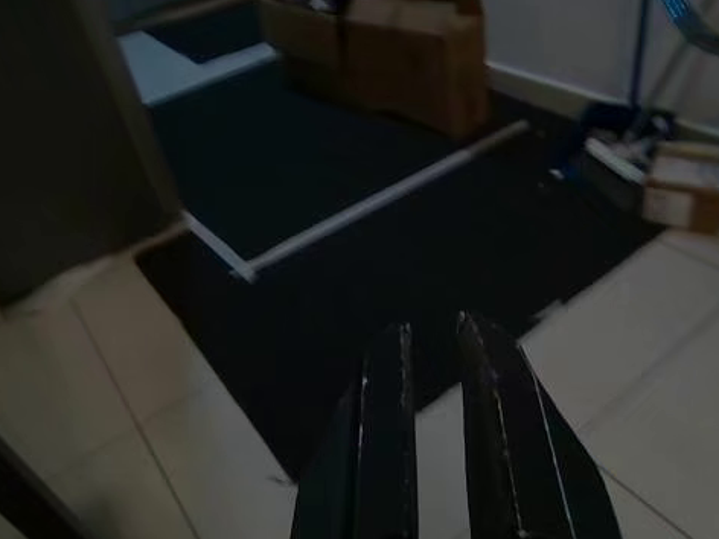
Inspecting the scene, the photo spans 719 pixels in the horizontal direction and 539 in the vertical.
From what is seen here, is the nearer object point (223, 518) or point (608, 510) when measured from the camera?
point (608, 510)

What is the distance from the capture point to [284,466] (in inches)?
38.83

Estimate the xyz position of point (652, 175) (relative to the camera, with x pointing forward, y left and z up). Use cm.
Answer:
(125.5, -60.1, 19.2)

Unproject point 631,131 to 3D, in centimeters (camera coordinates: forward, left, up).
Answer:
(145.6, -64.6, 32.8)

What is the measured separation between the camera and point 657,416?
37.36 inches

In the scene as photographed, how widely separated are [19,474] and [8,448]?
2.9cm

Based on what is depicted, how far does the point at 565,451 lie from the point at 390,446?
2.2 cm

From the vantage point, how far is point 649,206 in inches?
50.67

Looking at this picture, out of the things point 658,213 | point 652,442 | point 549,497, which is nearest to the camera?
point 549,497

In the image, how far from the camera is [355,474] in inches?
2.95

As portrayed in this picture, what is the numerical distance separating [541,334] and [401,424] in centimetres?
107.4

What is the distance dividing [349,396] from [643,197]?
1.363 metres

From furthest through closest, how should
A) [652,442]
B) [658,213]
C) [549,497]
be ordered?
[658,213], [652,442], [549,497]

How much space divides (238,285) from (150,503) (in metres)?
0.490

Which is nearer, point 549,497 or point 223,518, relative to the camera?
point 549,497

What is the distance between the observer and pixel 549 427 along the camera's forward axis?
0.081 m

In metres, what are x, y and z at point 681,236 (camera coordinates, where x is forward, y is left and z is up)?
(1.222, -0.643, 0.066)

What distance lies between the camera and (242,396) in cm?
110.6

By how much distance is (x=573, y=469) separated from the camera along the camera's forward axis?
3.00 inches

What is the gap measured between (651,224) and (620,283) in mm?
203

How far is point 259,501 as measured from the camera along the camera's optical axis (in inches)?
37.48

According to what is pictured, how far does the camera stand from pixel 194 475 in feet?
3.287
